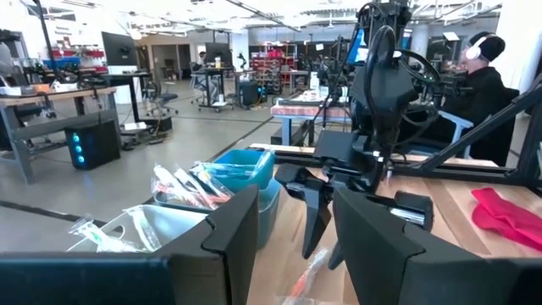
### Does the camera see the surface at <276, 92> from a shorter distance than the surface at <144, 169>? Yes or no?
no

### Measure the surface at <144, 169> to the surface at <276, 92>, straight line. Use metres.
roughly 3.19 meters

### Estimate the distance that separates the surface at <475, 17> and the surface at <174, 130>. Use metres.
roughly 5.37 meters

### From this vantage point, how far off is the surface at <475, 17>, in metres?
roughly 4.49 meters

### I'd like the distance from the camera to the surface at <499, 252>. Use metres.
roughly 0.43 meters

